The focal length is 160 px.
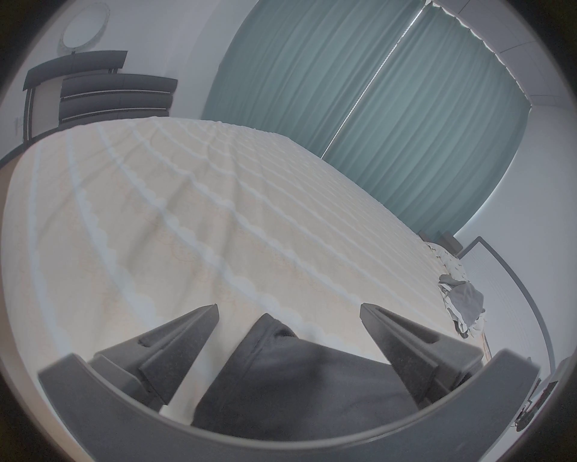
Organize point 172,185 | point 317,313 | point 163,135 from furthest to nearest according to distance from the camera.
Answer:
point 163,135, point 172,185, point 317,313

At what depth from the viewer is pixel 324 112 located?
47.44 inches

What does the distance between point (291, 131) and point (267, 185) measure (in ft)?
4.592

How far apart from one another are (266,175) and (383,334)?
0.365 meters

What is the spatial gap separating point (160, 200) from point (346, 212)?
17.69 inches

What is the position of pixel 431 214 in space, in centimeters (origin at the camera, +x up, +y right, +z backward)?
(17.5, 153.7, -129.1)

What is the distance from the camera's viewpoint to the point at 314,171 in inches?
25.14

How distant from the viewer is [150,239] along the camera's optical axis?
4.79 inches

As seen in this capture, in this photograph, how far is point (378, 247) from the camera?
1.288 ft

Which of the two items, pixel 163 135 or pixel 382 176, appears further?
pixel 382 176

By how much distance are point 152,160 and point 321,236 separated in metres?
0.329

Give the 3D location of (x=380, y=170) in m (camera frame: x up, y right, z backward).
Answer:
(0.574, 0.878, -1.281)

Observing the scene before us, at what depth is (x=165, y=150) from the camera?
237 mm

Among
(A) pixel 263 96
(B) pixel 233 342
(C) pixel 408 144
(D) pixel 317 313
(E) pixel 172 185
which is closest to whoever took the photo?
(B) pixel 233 342

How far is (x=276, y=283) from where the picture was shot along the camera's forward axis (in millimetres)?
166

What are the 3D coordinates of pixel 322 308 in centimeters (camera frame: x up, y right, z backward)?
(-9.1, 4.1, -17.0)

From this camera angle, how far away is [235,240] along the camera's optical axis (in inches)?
7.04

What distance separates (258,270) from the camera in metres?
0.167

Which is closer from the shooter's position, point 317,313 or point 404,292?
point 317,313

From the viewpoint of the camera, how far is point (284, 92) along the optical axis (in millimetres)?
1216

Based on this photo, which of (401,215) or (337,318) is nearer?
(337,318)

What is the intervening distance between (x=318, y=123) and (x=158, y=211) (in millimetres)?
1560

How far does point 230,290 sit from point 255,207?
146 millimetres
